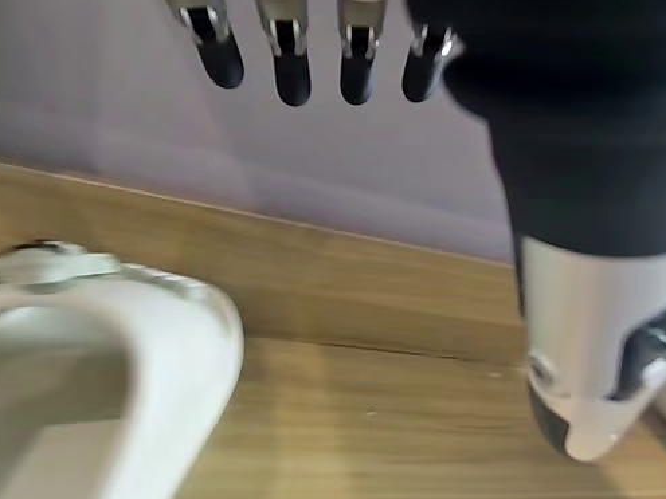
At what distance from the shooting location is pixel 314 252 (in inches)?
12.11

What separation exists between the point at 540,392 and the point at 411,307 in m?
0.241

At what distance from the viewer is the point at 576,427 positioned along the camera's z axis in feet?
0.367

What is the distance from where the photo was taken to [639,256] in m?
0.072

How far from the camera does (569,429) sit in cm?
11.4

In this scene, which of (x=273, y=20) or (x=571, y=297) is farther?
(x=273, y=20)

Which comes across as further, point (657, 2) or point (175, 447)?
point (175, 447)

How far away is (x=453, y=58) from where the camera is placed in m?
0.065

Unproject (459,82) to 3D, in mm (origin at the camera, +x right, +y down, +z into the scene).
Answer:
(20, -26, 65)

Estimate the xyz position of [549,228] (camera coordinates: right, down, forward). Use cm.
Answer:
(3.9, -0.4, 7.4)

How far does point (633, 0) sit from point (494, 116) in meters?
0.020

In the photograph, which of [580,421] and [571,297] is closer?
[571,297]

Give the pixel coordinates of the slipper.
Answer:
(53,377)

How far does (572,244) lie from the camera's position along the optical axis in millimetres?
74

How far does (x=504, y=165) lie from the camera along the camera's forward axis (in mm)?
71

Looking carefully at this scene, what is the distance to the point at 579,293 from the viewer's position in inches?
3.22

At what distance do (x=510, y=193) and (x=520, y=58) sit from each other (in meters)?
0.026
